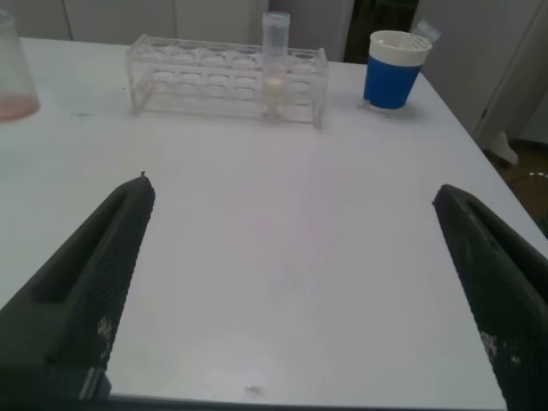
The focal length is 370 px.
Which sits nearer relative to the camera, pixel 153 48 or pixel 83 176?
pixel 83 176

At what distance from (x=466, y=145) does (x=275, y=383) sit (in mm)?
385

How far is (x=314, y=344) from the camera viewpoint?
0.247m

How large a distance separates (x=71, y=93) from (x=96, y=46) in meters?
0.179

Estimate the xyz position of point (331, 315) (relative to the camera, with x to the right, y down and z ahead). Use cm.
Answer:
(4.1, 7.9, 26.5)

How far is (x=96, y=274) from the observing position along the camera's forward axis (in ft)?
0.260

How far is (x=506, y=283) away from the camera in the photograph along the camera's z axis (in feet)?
0.270

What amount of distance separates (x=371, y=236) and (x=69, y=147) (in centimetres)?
32.9

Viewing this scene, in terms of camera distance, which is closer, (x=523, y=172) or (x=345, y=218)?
(x=345, y=218)

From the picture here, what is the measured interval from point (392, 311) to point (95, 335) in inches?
9.28

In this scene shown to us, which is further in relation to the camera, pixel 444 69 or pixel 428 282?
pixel 444 69

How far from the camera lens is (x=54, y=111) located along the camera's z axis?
45.3 centimetres

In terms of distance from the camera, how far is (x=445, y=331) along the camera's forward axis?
263mm

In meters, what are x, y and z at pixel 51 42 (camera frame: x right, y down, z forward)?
(-0.383, -0.280, 0.625)

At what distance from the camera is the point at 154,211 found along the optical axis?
1.087ft

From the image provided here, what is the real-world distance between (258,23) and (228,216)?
89.1cm

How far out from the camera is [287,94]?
0.457 meters

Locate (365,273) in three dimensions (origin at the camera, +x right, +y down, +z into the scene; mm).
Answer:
(73, 54, 297)

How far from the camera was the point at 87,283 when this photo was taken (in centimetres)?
7.6

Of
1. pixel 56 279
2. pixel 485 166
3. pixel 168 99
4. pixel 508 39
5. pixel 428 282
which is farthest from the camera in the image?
pixel 508 39

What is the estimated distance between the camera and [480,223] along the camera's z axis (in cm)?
9.8

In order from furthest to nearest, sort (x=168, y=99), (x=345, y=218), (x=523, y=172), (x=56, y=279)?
1. (x=523, y=172)
2. (x=168, y=99)
3. (x=345, y=218)
4. (x=56, y=279)

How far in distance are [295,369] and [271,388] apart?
20mm
